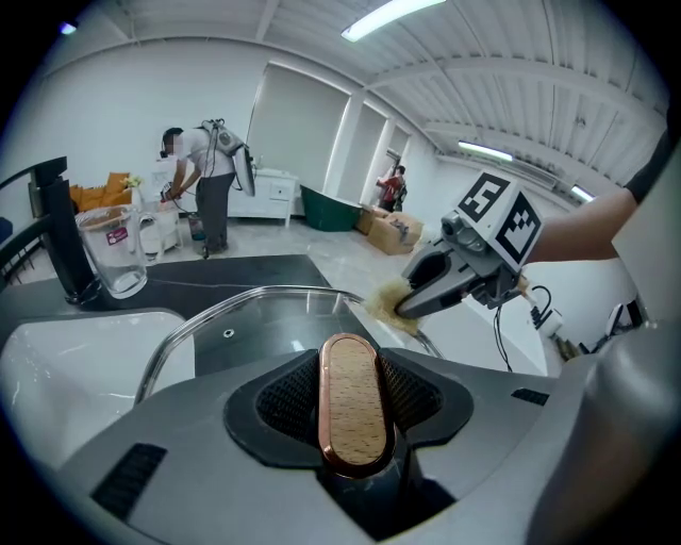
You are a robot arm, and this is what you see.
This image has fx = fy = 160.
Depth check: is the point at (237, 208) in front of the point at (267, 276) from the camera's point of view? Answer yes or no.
no
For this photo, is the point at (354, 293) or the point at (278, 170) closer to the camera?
the point at (354, 293)
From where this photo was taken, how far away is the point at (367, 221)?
about 304 cm
